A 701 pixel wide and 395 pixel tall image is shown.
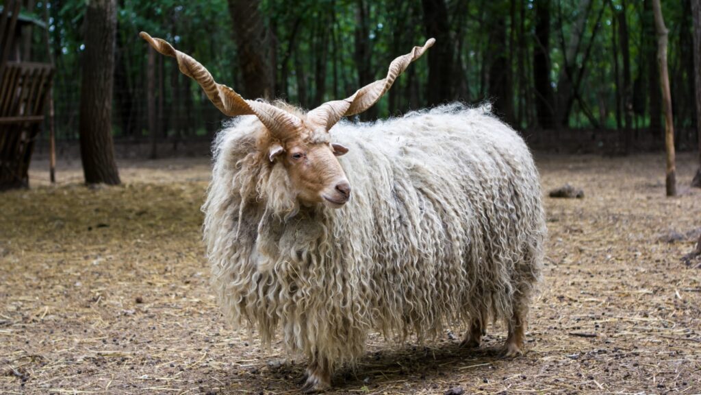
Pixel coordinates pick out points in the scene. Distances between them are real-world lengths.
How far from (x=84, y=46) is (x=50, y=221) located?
366 cm

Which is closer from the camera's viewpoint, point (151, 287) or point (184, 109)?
point (151, 287)

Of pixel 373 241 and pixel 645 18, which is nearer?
pixel 373 241

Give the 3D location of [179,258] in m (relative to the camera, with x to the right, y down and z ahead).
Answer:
(-1.64, 0.58, 7.14)

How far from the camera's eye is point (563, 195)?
10008mm

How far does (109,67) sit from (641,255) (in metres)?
8.65

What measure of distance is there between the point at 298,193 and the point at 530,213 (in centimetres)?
163

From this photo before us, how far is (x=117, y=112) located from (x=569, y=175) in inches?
535

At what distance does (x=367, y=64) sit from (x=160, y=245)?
36.1ft

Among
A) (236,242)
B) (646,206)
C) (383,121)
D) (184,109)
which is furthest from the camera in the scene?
(184,109)

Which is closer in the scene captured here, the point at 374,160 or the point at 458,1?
the point at 374,160

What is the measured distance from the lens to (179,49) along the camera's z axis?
824 inches

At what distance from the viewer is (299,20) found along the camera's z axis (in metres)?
18.0

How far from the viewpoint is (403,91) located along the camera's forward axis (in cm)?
2597

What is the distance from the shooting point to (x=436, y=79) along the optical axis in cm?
1594

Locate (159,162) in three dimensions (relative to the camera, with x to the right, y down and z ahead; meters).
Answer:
(-4.65, -0.86, 18.12)

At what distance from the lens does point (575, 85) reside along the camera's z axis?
741 inches

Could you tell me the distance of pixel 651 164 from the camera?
1400 cm

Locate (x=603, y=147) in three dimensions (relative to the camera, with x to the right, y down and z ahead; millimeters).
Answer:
(5643, -1107, 16625)

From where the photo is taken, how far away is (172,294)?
5973 millimetres

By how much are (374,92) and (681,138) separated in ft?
49.1

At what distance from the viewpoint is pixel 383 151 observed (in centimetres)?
423

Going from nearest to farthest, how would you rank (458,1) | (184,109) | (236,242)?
(236,242), (458,1), (184,109)
